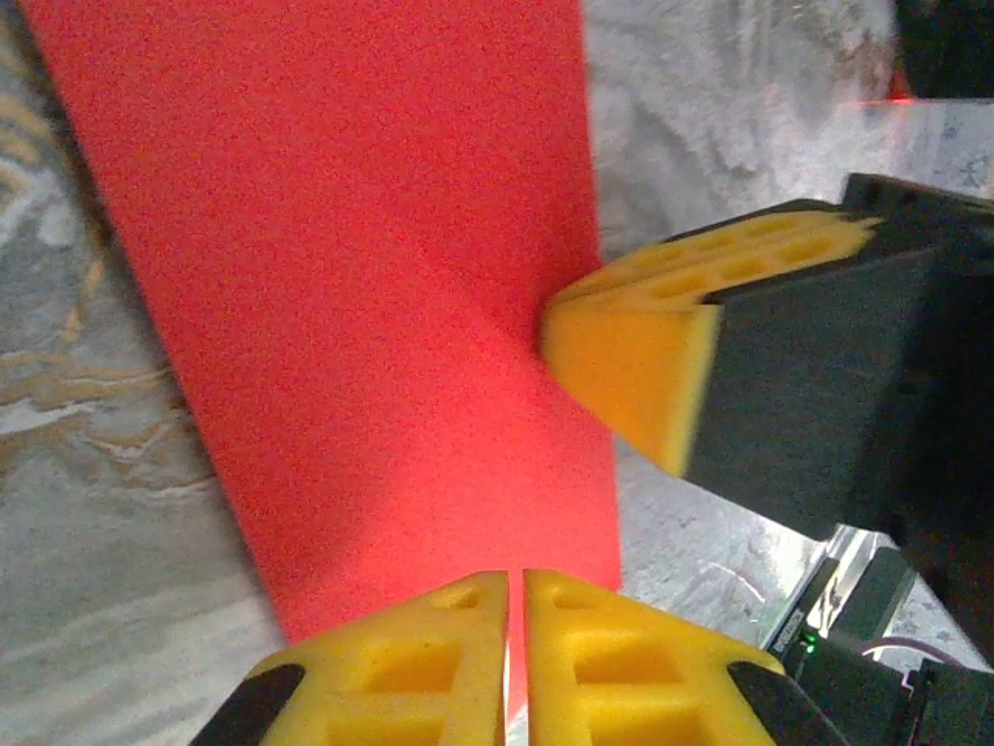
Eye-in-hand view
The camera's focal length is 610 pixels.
> Estimate depth: the red sheet located at (347,187). Give it in millimeters.
It's 92 millimetres away.
> Which way is the red sheet located at (347,187) from the gripper, left or right?
Hmm, left.
> Need the vertical delta between the gripper's pointing axis and the red sheet located at (347,187) in gripper coordinates. Give it in millimeters.
A correction of 57 millimetres up.
